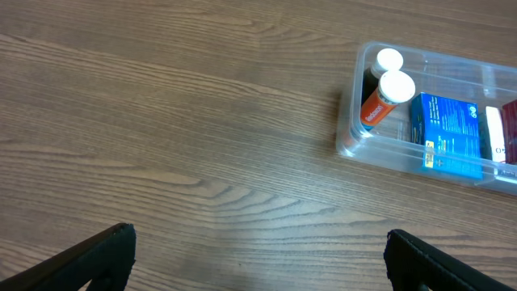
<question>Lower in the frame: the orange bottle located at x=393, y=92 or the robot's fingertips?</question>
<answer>The robot's fingertips are lower in the frame.</answer>
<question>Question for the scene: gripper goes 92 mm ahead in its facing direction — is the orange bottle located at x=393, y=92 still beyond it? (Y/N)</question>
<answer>Y</answer>
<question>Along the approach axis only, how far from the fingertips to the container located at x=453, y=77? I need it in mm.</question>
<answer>Around 274 mm to go.</answer>
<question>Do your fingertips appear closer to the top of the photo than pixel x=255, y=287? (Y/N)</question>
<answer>Y.</answer>
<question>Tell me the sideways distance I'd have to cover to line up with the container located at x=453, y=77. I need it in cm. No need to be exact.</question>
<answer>25 cm right.</answer>
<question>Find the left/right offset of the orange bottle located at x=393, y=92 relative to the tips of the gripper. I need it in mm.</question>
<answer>It comes to 128 mm right.</answer>
